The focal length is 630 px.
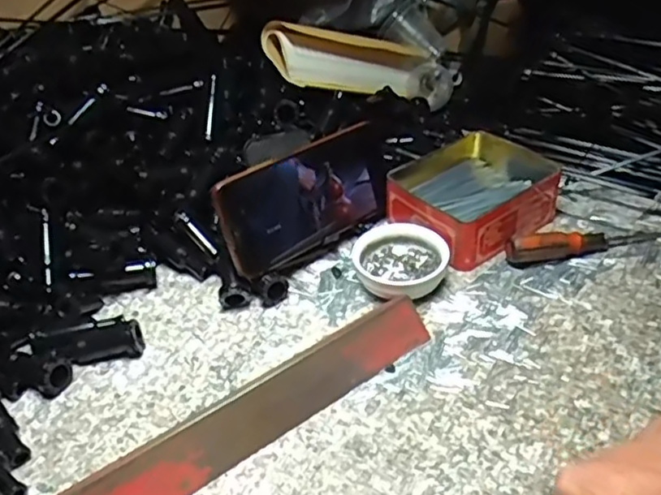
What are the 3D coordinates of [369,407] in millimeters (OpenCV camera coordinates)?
(25, 103, 409)

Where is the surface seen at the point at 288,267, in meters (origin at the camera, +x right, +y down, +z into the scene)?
(-0.034, 0.016, 0.513)

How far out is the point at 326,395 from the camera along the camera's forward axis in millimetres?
413

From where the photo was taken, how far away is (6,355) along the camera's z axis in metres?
0.45

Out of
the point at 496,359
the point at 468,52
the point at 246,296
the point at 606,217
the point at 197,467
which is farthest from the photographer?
the point at 468,52

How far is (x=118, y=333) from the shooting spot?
46.1 centimetres

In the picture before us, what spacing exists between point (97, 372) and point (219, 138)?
229mm

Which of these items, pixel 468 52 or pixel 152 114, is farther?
pixel 468 52

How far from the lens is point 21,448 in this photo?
394 mm

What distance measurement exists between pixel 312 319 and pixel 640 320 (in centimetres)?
23.6

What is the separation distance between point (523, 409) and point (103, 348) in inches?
11.56

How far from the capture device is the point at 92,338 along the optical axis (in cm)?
46.0

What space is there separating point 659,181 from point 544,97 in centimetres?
13.1

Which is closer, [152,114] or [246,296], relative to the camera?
[246,296]

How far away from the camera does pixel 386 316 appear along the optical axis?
0.45 meters

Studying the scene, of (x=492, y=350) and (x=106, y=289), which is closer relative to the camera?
(x=492, y=350)

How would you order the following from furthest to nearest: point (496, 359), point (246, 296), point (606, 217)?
1. point (606, 217)
2. point (246, 296)
3. point (496, 359)

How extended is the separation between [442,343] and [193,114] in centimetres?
30.1

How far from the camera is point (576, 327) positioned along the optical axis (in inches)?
17.74

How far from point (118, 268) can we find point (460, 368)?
27.3 centimetres

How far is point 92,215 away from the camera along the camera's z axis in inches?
21.22

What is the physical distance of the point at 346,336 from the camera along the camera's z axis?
0.43m

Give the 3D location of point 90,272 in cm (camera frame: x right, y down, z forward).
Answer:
(-19.2, 2.0, 50.7)
